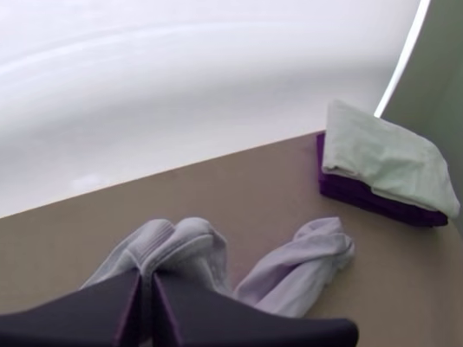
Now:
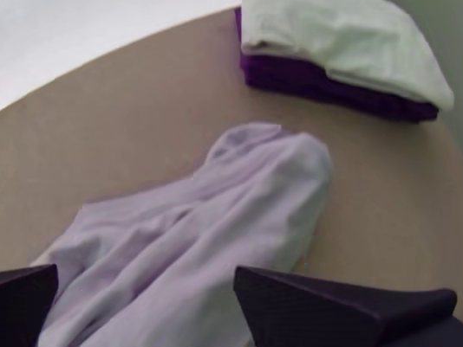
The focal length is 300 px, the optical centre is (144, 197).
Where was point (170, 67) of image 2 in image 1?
[273, 172]
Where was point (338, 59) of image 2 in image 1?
[380, 181]
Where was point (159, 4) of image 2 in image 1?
[266, 121]
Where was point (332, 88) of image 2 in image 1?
[374, 200]
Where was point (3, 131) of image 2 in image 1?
[158, 190]
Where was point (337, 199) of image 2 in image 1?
[367, 274]
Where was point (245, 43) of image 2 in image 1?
[325, 166]
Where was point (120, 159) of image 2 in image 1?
[240, 227]
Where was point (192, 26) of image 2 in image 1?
[287, 144]
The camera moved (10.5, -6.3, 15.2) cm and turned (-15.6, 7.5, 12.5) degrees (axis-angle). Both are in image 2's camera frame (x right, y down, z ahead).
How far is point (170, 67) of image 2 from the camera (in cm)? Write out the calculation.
Match in image 1: (273, 172)
Lens distortion: too large to triangulate
Depth ≈ 34.2 cm
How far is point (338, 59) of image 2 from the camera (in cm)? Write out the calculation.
Match in image 1: (380, 181)
Lens distortion: too large to triangulate
Depth ≈ 26.1 cm
